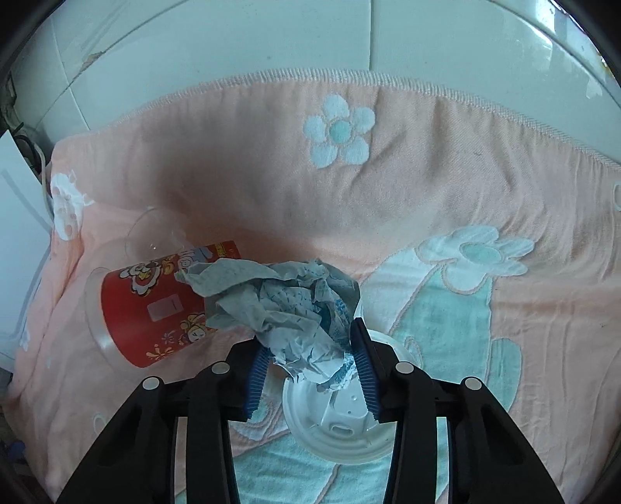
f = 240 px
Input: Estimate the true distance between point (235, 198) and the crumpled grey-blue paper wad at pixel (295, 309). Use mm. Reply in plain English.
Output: About 88 mm, straight-line.
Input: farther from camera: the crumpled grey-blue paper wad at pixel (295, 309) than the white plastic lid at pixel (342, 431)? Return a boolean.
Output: false
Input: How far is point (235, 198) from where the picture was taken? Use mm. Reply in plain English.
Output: Point (235, 198) sits about 149 mm away.
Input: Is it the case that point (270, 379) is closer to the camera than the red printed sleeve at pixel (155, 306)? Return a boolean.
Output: false
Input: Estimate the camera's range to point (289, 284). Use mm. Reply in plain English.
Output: Looks like 113 mm.
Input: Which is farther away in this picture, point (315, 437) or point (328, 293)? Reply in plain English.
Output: Point (315, 437).
